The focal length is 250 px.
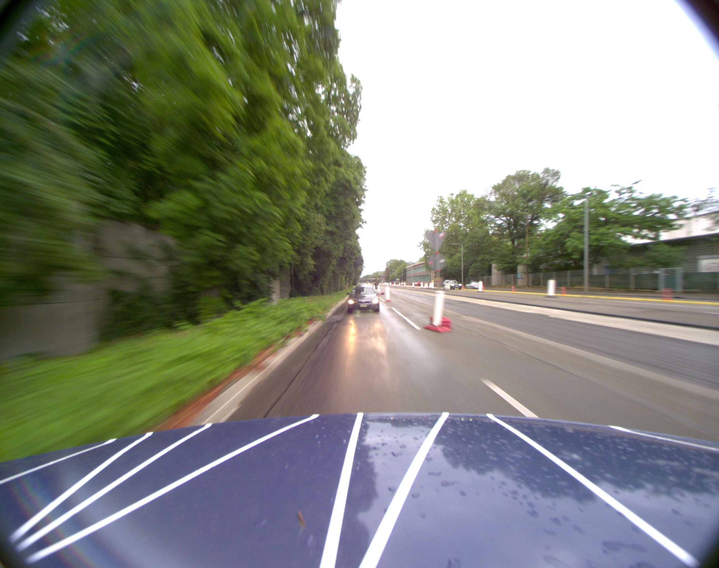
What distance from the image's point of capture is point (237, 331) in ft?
24.0

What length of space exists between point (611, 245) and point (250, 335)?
114 ft

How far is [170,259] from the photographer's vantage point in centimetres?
1099

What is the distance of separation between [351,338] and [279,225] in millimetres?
5806

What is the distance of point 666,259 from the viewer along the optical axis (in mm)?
23874

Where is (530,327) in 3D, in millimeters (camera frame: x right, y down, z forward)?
(5993, 1440, 8924)

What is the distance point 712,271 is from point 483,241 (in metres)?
40.1

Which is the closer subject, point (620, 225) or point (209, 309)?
point (209, 309)

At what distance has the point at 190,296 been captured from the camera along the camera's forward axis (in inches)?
440

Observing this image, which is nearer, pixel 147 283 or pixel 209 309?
pixel 209 309

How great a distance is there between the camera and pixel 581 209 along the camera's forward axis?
29.2 m

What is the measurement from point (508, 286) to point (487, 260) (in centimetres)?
1141

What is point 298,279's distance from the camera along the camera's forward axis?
1071 inches

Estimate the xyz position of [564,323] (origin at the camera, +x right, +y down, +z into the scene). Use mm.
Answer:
(7692, 1376, 9534)

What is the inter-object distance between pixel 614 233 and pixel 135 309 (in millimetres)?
39374

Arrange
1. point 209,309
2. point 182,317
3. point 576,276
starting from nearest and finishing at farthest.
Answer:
point 209,309, point 182,317, point 576,276

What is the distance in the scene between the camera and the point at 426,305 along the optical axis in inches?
707

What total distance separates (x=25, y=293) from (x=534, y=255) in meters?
44.3

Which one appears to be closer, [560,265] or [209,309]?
[209,309]

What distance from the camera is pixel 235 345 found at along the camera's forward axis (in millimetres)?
5095

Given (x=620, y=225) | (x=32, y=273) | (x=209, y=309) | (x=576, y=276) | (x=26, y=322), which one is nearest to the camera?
(x=32, y=273)

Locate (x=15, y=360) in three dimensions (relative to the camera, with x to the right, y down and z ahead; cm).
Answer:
(-827, 176, 605)

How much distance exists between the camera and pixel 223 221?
7025 millimetres
